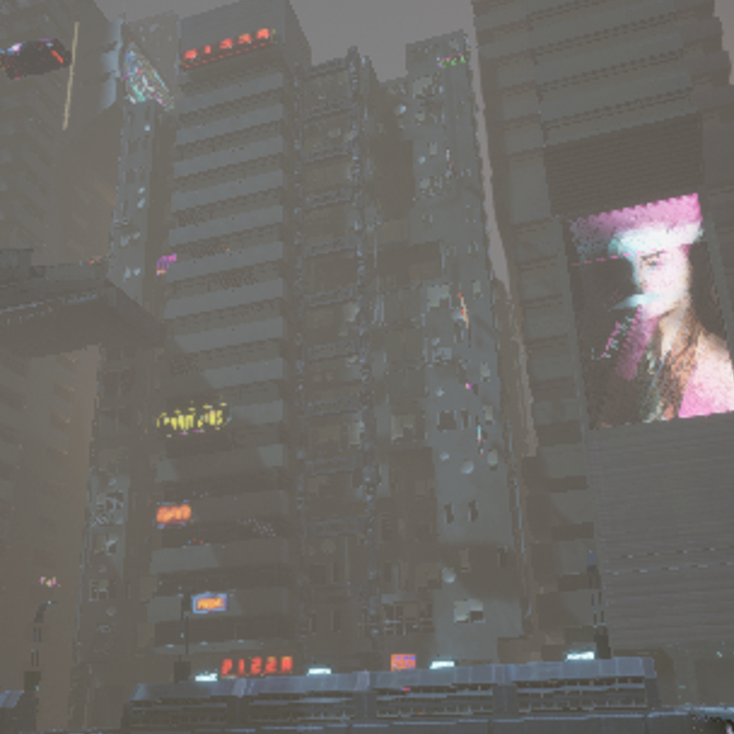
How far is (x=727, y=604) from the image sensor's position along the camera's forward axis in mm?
38847

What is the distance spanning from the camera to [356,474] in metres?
49.8

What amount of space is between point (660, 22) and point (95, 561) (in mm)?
50589

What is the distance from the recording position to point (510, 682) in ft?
101

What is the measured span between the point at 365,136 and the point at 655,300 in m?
28.1

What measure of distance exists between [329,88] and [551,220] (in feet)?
70.8

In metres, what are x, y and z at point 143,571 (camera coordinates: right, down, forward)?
(-15.12, 14.01, 51.47)

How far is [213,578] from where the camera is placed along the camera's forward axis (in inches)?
1843

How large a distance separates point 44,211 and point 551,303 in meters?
46.7

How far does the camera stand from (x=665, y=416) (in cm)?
6251

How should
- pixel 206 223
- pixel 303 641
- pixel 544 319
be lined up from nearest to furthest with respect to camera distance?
pixel 303 641 → pixel 544 319 → pixel 206 223

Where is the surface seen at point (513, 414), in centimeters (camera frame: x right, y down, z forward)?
(1156, 394, 6070)

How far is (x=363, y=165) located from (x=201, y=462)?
24.4m

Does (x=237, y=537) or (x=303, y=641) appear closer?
(x=303, y=641)

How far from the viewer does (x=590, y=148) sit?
49.1m

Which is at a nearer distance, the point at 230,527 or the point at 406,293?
the point at 230,527

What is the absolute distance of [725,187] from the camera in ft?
171

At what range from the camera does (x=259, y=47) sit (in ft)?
206

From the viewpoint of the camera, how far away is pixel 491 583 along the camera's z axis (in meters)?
44.3

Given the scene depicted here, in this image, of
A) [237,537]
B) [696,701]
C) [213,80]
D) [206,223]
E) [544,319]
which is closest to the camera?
[696,701]

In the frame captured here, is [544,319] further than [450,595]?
Yes

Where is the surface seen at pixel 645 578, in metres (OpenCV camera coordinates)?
(15.05, 11.49, 40.55)

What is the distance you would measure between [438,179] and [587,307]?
20.0 m
